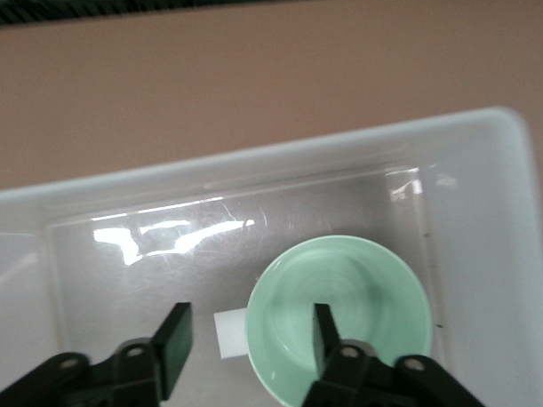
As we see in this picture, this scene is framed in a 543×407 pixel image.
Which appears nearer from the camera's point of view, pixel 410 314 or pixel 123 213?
pixel 410 314

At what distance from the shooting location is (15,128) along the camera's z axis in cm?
26.5

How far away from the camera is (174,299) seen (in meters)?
0.264

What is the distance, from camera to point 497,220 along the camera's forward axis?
191 mm

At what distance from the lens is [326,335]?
13.0cm

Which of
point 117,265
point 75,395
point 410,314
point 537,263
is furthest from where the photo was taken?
point 117,265

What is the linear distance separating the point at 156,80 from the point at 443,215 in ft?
0.784

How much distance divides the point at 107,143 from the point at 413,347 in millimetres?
266

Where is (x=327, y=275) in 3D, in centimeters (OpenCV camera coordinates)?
(4.3, 5.5, 26.5)

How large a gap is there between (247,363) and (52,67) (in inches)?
10.81

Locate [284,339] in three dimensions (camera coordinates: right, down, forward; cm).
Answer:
(1.0, 10.4, 26.5)

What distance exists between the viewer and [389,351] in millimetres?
246

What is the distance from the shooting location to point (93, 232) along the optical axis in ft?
0.862

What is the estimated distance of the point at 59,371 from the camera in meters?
0.102

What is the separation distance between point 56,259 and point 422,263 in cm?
28.2

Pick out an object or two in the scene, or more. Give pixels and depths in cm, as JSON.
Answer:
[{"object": "white sticker", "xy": [227, 334], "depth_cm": 26.4}]

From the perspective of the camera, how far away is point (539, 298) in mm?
173

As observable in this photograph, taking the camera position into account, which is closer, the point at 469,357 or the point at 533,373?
the point at 533,373
